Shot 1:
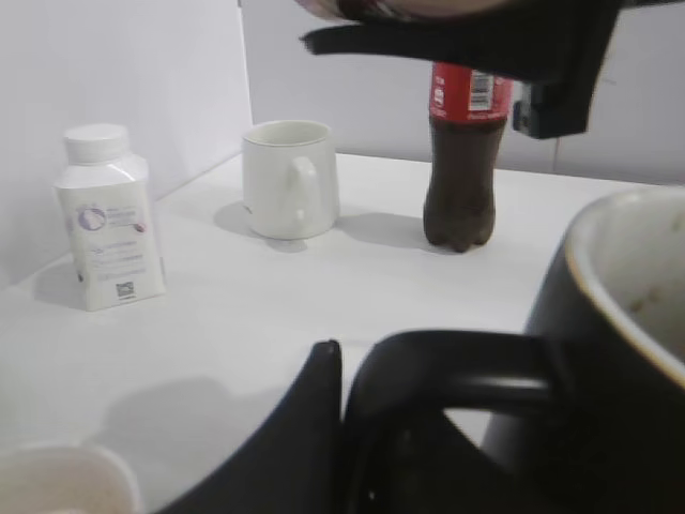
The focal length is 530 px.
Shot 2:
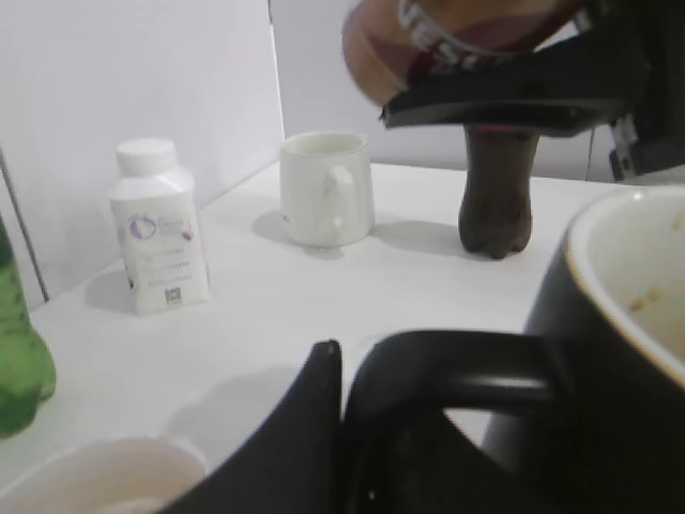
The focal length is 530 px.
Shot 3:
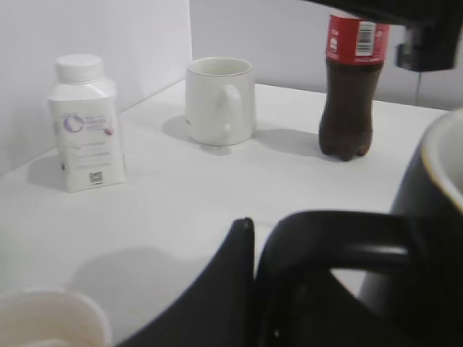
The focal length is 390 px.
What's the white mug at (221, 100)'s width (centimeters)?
That'd be about 8.5 centimetres.
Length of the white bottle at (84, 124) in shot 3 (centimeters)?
That's around 12.8 centimetres.
